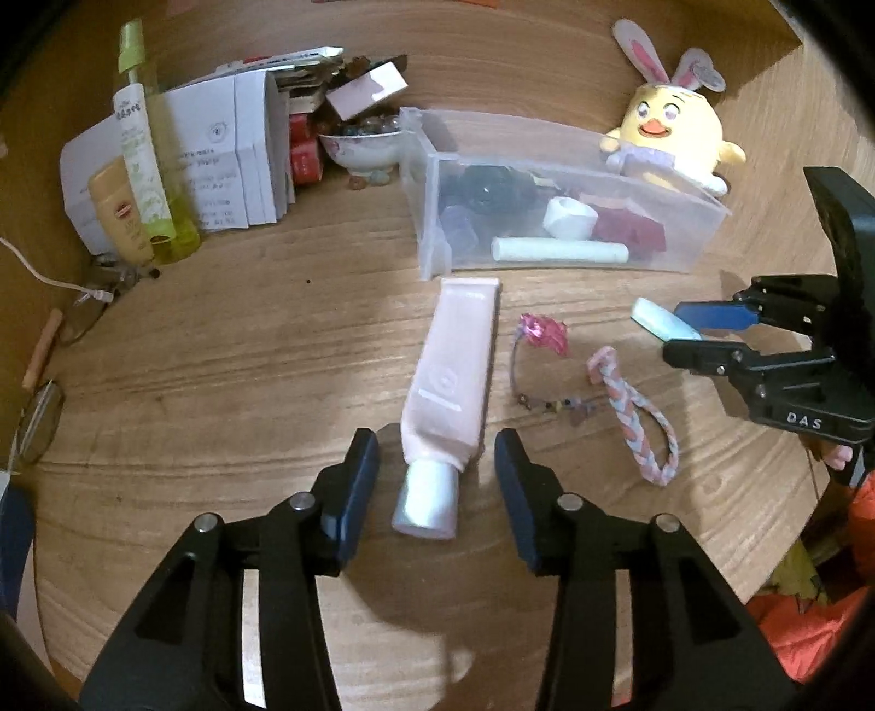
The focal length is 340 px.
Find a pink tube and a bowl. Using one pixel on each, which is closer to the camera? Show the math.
Pink tube: at (453, 377), depth ~ 14.0 cm
Bowl: at (360, 147), depth ~ 26.2 cm
Compare the depths: 14.0 < 26.2
Answer: pink tube
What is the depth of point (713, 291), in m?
0.23
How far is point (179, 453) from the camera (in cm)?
11.7
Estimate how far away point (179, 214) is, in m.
0.20
